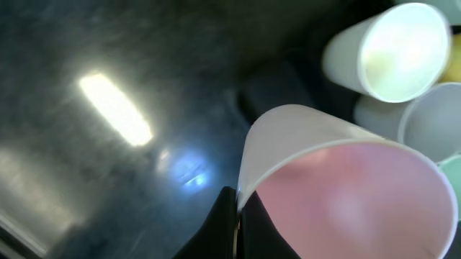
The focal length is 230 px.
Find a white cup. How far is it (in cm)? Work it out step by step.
Position in the image: (386, 56)
Endpoints: (371, 17), (410, 99)
Size in pixels = sqrt((410 - 371)**2 + (99 - 17)**2) = 91 px
Physical size ~ 7.5 cm
Distance from the camera = focal length * physical size / size in pixels = 230 * 7.5 / 91 = 19.0 cm
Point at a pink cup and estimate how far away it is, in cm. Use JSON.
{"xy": [356, 193], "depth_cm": 12.2}
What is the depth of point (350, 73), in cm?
20.3
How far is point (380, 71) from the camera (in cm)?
19.9
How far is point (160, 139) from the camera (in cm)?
26.5
